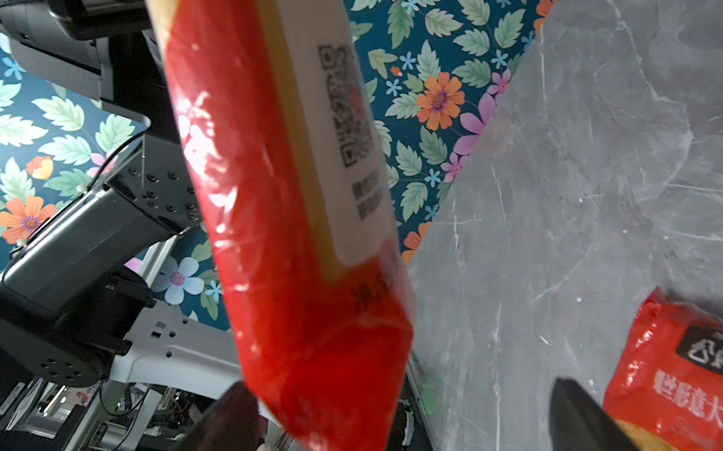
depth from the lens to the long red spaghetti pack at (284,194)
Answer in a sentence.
From the lens, the long red spaghetti pack at (284,194) is about 7.4 cm away.
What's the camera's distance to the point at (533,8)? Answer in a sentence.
Relative to the camera, the point at (533,8) sits at a depth of 71.3 cm.
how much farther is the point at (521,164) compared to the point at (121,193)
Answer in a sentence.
Relative to the camera, the point at (521,164) is deeper than the point at (121,193) by 27.9 cm.
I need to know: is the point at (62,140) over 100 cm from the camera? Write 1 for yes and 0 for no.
0
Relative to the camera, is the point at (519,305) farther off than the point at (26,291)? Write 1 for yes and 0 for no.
1
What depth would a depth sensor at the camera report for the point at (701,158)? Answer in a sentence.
The distance between the lens and the point at (701,158) is 32.4 cm.
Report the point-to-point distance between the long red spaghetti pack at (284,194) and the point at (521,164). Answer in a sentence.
The distance separating the long red spaghetti pack at (284,194) and the point at (521,164) is roughly 54.6 cm.
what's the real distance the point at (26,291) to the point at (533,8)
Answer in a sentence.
In the real scene, the point at (26,291) and the point at (533,8) are separated by 82.4 cm, point to point.
